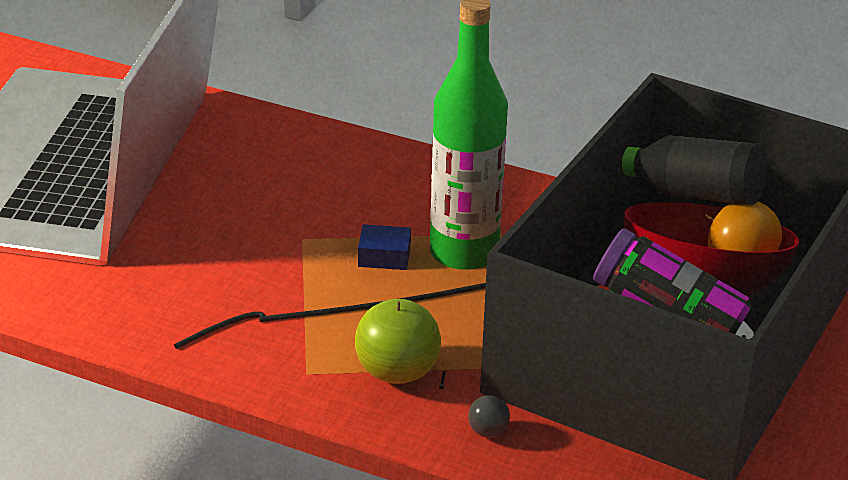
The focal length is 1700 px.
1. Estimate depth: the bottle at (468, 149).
~1.73 m
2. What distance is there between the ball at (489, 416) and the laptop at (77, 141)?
~0.67 m
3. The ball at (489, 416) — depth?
~1.59 m
